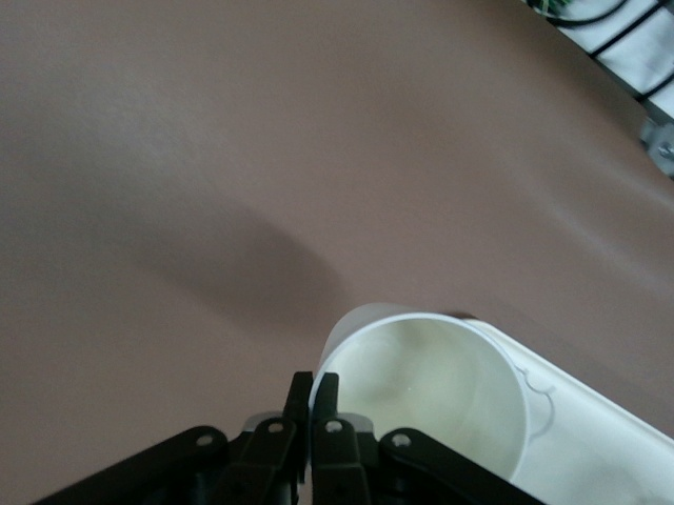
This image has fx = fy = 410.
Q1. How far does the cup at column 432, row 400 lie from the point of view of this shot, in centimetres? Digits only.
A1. 19.5

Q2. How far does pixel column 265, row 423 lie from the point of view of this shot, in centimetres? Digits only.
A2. 12.1

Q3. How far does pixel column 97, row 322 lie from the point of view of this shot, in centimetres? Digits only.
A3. 29.7

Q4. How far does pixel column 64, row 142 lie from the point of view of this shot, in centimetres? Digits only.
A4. 29.3

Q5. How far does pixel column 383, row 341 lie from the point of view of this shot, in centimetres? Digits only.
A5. 21.6

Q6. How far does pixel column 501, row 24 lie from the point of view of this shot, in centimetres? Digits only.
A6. 31.4

